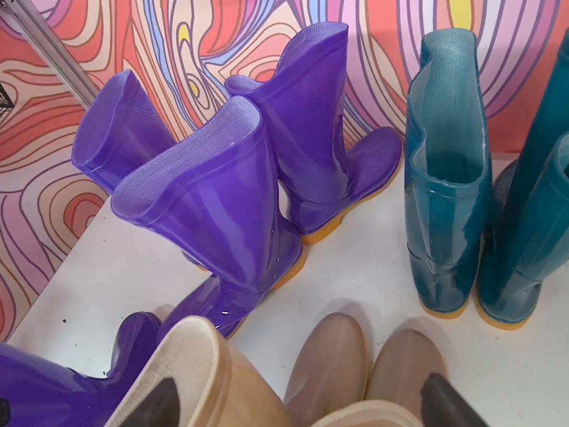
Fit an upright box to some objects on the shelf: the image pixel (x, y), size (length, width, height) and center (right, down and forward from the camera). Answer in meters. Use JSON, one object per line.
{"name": "teal rubber boot", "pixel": [448, 177], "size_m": [0.150, 0.065, 0.278], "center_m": [0.168, -0.001, 0.344]}

